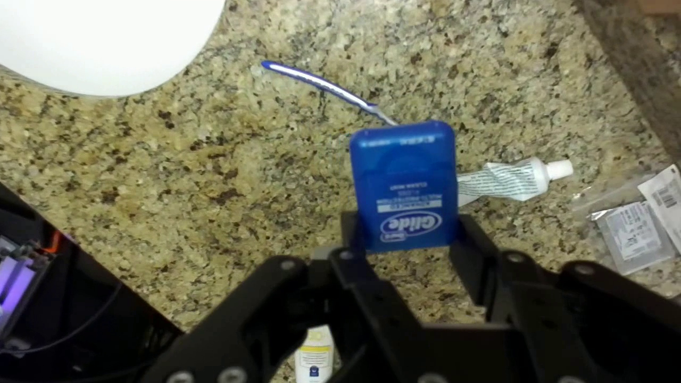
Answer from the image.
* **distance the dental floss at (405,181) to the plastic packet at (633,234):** 387 millimetres
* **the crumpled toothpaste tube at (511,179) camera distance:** 363 millimetres
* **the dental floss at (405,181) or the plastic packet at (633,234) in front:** the dental floss
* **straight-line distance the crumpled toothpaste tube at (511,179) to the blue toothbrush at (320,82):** 200 millimetres
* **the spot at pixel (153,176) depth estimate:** 417 millimetres
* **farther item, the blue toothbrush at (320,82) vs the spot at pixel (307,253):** the spot at pixel (307,253)
